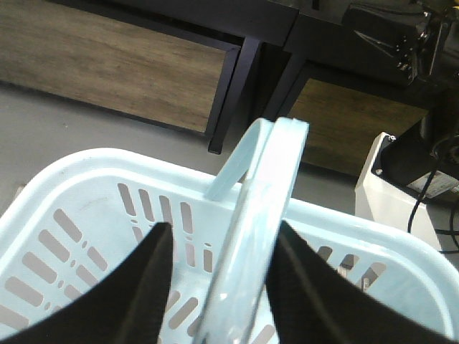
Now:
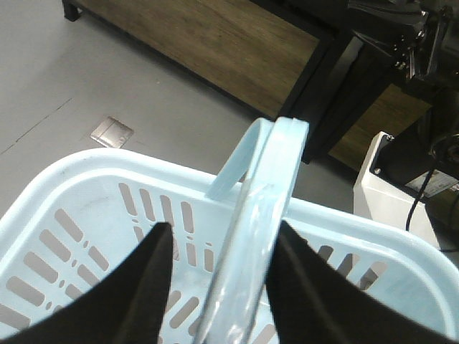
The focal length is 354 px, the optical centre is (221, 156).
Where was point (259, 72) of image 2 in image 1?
[174, 93]
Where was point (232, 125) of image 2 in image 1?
[165, 147]
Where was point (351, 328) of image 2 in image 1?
on the gripper
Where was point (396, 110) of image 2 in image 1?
[321, 101]
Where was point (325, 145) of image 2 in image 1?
hidden
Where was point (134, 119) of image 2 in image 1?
hidden
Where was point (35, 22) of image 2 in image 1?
out of view
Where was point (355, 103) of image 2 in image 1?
[279, 103]
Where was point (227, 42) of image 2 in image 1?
[129, 71]
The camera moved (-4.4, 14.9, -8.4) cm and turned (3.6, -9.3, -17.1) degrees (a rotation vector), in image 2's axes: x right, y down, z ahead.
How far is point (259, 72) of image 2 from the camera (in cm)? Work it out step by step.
In image 1: (174, 93)
Lens distortion: small
Without the rotation = (174, 93) rotated by (-3.6, 9.3, 17.1) degrees = (248, 113)
Parallax in y = 113 − 72 = 41 px
Pixels from centre = 113 − 156 = -43 px
Depth = (focal length × move down − pixels from centre × move ahead) / parallax = (354 × 14.9 − (-43) × (-8.4)) / 41 = (5274.6 − 361.2) / 41 = 4913.4 / 41 = 119.8 cm
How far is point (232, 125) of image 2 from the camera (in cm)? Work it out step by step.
In image 1: (165, 147)
Lens distortion: small
Without the rotation = (165, 147) rotated by (-3.6, 9.3, 17.1) degrees = (224, 162)
Parallax in y = 162 − 125 = 37 px
Pixels from centre = 162 − 156 = 6 px
Depth = (focal length × move down − pixels from centre × move ahead) / parallax = (354 × 14.9 − 6 × (-8.4)) / 37 = (5274.6 − (-50.4)) / 37 = 5325 / 37 = 143.9 cm
